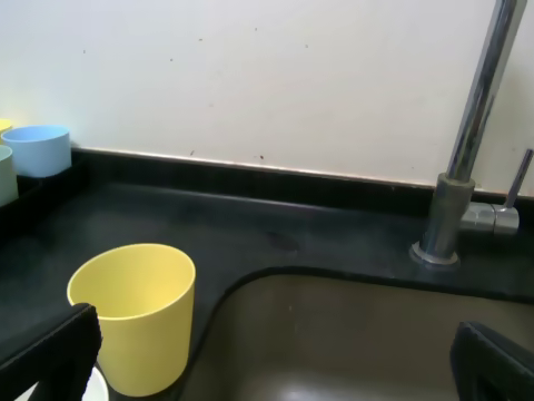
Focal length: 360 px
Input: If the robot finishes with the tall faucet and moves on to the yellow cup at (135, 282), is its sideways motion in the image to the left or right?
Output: left
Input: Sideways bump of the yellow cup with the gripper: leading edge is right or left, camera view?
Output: left
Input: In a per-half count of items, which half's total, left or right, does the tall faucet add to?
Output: right
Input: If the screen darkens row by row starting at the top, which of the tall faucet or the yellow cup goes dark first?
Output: the tall faucet
